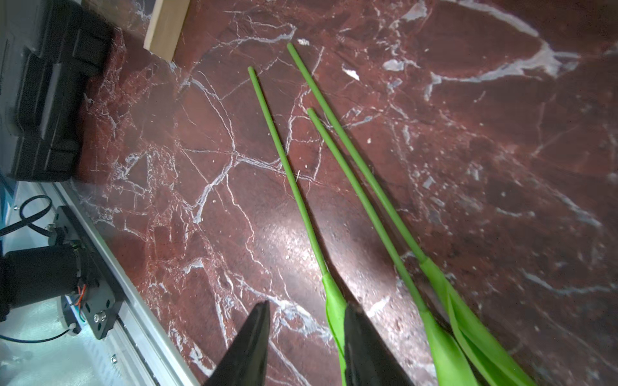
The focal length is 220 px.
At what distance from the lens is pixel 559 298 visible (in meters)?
0.109

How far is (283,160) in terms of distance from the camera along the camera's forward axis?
17.4 centimetres

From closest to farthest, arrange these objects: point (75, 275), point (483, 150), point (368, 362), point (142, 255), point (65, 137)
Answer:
point (368, 362) → point (483, 150) → point (142, 255) → point (75, 275) → point (65, 137)

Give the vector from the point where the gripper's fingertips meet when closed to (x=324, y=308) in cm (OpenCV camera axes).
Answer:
(1.5, 3.1, 6.5)

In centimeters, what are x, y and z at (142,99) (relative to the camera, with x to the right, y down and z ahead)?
(-19.6, -10.3, 26.5)

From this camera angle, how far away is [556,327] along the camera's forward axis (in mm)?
109

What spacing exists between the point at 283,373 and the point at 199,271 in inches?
4.57

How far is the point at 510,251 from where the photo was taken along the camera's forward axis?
0.383 feet

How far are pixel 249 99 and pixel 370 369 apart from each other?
0.635 feet

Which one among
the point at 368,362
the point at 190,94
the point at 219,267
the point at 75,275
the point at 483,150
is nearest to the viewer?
the point at 368,362

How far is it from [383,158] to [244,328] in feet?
0.395

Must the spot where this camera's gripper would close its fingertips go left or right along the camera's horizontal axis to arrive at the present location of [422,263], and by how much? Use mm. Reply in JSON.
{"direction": "right", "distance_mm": 71}

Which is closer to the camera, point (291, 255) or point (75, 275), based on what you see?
point (291, 255)

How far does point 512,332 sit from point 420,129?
0.115m

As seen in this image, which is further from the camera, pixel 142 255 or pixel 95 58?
pixel 95 58

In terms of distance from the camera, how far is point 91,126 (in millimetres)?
320

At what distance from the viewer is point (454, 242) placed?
127 mm

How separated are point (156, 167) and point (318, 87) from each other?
206mm

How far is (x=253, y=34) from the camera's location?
194 mm

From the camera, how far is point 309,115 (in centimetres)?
16.4

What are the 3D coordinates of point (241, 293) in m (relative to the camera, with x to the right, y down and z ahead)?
(-0.055, 0.086, 0.194)

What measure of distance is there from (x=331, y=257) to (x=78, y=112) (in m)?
0.426

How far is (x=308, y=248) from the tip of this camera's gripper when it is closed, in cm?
7.3

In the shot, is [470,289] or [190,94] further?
[190,94]

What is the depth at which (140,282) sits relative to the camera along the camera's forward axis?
0.852 ft

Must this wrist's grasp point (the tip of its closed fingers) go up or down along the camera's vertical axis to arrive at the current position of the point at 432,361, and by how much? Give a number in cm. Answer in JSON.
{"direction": "down", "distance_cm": 4.7}

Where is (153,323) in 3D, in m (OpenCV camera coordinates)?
(-0.171, 0.142, 0.247)
